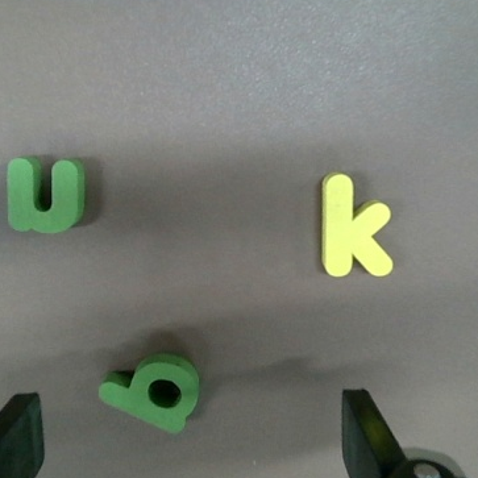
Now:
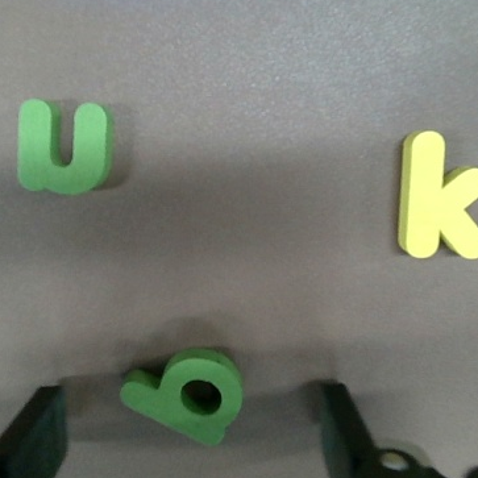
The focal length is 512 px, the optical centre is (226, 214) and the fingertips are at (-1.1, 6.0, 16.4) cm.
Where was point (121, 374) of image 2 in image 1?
[99, 375]
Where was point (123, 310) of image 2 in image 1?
[99, 324]
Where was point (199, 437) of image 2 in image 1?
[164, 426]
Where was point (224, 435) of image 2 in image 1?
[185, 423]
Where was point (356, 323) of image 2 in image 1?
[290, 328]
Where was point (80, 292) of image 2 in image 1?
[63, 310]
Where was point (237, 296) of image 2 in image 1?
[192, 310]
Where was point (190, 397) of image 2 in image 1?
[156, 394]
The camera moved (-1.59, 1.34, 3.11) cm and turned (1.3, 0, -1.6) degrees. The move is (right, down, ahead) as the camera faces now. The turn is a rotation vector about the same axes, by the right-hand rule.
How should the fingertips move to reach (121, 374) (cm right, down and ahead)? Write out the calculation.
In image 1: (99, 375)
Lens distortion: small
Without the rotation = (99, 375) rotated by (-1.3, 0, 1.6) degrees = (93, 384)
Disparity in x = 93 - 121 = -28 px
Pixels from centre = 93 - 226 = -133 px
Depth = (focal length * move right - pixels from centre * move ahead) / disparity = (512 * (-1.59) - (-133) * 3.11) / (-28) = (-814.08 - (-413.63)) / (-28) = -400.45 / (-28) = 14.3 cm
Right of the camera = (x - centre x) * depth / focal length = (121 - 226) * 14.3 / 512 = -2.9 cm
Down from the camera = (y - centre y) * depth / focal length = (374 - 214) * 14.3 / 512 = 4.5 cm
From the fingertips = (right, down, depth) - fingertips = (-2.9, 4.5, 14.3) - (-1.1, 6.0, 16.4) = (-1.8, -1.5, -2.1) cm
If I closed now, would that point be between the fingertips? maybe
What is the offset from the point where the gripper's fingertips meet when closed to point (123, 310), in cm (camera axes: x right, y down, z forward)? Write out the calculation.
In image 1: (99, 324)
Lens distortion: small
Without the rotation = (99, 324) rotated by (-1.3, 0, 1.6) degrees = (95, 333)
Disparity in x = 95 - 123 = -28 px
Pixels from centre = 95 - 226 = -131 px
Depth = (focal length * move right - pixels from centre * move ahead) / disparity = (512 * (-1.59) - (-131) * 3.11) / (-28) = (-814.08 - (-407.41)) / (-28) = -406.67 / (-28) = 14.5 cm
Right of the camera = (x - centre x) * depth / focal length = (123 - 226) * 14.5 / 512 = -2.9 cm
Down from the camera = (y - centre y) * depth / focal length = (310 - 214) * 14.5 / 512 = 2.7 cm
From the fingertips = (right, down, depth) - fingertips = (-2.9, 2.7, 14.5) - (-1.1, 6.0, 16.4) = (-1.8, -3.3, -1.9) cm
If I closed now, would that point be between the fingertips? no
